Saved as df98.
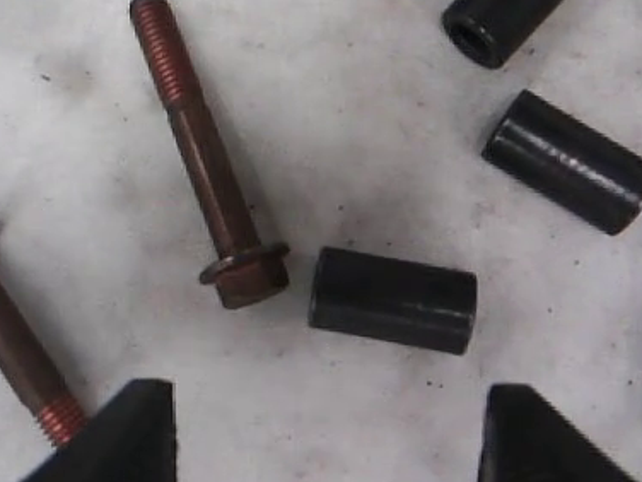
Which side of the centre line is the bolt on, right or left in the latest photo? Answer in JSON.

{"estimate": "left"}

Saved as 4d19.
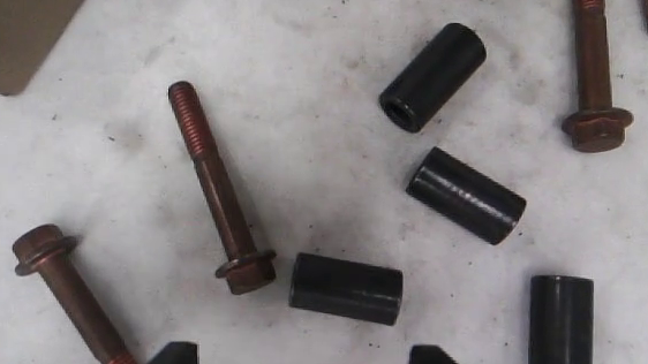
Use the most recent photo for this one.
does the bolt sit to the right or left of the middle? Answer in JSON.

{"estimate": "left"}

